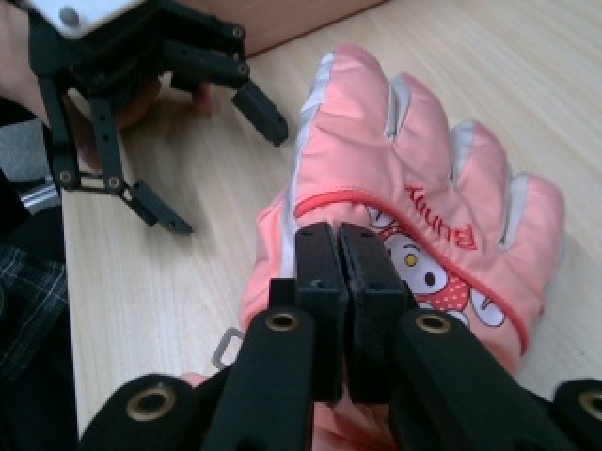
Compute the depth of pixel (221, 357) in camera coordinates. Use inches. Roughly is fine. 8 in.
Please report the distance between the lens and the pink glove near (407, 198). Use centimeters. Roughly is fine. 14 cm.
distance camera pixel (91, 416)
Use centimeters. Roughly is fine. 19 cm.
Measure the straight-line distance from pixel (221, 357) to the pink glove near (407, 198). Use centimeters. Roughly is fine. 12 cm.
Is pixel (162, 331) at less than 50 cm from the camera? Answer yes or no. Yes.
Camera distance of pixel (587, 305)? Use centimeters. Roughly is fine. 18 cm.
